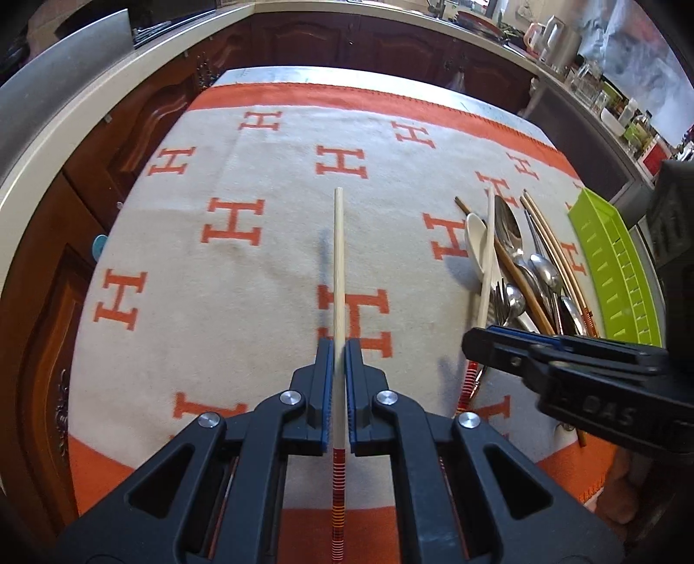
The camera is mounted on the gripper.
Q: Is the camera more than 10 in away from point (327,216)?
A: no
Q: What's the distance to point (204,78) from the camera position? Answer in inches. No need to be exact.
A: 16
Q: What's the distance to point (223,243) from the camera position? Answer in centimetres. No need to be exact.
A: 18
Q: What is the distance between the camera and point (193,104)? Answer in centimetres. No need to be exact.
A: 27
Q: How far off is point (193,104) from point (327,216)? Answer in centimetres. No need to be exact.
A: 28
